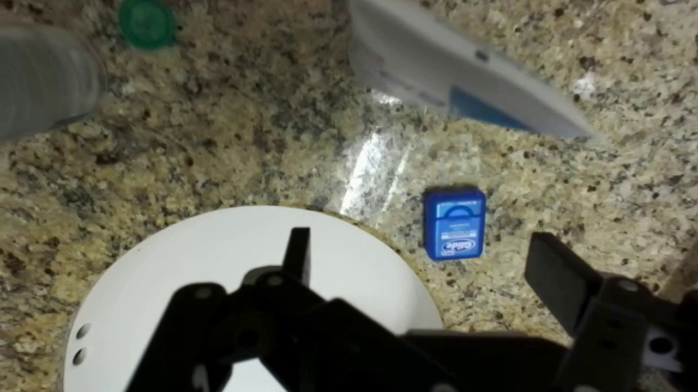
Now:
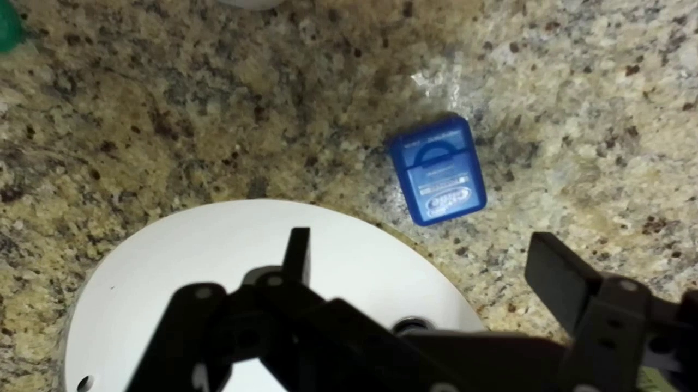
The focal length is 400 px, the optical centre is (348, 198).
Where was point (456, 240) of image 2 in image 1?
[449, 274]
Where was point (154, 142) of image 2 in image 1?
[249, 149]
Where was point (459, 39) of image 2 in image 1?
[494, 139]
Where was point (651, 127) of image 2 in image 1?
[592, 227]
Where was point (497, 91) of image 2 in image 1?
[507, 179]
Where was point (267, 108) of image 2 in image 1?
[347, 148]
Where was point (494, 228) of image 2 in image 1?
[477, 270]
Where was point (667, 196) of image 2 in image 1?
hidden
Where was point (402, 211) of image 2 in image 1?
[418, 245]
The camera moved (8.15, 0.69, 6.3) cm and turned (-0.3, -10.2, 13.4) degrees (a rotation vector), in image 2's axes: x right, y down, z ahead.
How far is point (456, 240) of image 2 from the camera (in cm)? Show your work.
Match in image 1: (449, 274)
Lens distortion: small
With the camera's turn undone = (449, 274) rotated by (0.3, 10.2, -13.4) degrees = (545, 241)
Disparity in x = 545 - 456 = 89 px
Pixels from centre = 545 - 348 = 197 px
Depth = (focal length × move right - pixels from centre × move ahead) / disparity = (400 × 8.15 - 197 × 6.3) / 89 = (3260 - 1241.1) / 89 = 2018.9 / 89 = 22.7 cm
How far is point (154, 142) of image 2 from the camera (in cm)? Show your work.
Match in image 1: (249, 149)
Lens distortion: small
With the camera's turn undone = (249, 149) rotated by (0.3, 10.2, -13.4) degrees = (313, 164)
Disparity in x = 313 - 154 = 159 px
Pixels from centre = 313 - 348 = -35 px
Depth = (focal length × move right - pixels from centre × move ahead) / disparity = (400 × 8.15 - (-35) × 6.3) / 159 = (3260 - (-220.5)) / 159 = 3480.5 / 159 = 21.9 cm
